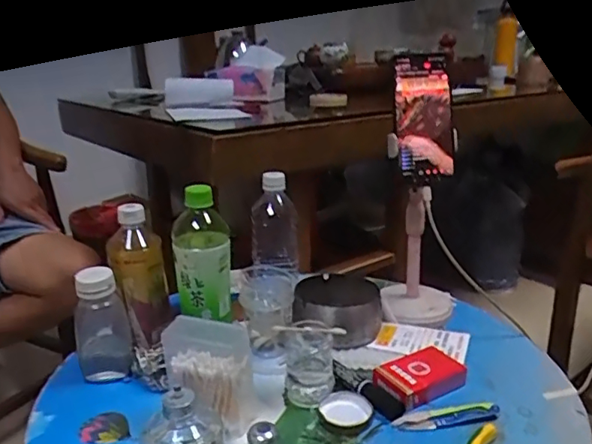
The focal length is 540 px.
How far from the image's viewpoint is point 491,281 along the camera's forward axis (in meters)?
1.992

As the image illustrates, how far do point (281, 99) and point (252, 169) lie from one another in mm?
368

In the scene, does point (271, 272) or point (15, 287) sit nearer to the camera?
point (271, 272)

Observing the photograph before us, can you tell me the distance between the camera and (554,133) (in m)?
2.026

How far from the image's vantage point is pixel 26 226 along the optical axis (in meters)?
1.066

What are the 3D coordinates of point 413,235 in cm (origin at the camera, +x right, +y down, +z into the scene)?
(16.2, 1.9, 74.3)

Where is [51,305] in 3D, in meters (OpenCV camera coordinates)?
(-0.483, 0.165, 1.067)

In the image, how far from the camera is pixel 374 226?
216.2 centimetres

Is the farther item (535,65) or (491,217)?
(491,217)

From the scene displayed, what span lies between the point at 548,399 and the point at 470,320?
0.181 meters

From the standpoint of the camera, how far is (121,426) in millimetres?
544

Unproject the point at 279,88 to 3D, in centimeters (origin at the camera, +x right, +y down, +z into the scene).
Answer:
(-4.0, -32.3, 131.0)

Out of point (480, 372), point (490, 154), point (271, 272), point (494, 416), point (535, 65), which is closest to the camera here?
point (494, 416)

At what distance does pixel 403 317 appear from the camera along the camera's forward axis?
2.399 feet

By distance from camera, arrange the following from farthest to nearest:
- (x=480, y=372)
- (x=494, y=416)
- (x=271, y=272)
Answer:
(x=271, y=272)
(x=480, y=372)
(x=494, y=416)

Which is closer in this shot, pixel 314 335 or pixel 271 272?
pixel 314 335

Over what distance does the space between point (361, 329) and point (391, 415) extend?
13.9cm

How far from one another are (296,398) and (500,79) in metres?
1.834

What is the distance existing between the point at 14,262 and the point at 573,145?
1911 mm

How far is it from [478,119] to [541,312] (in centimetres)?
80.7

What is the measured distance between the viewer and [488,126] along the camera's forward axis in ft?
6.075

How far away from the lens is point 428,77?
2.218ft

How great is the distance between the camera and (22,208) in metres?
1.052
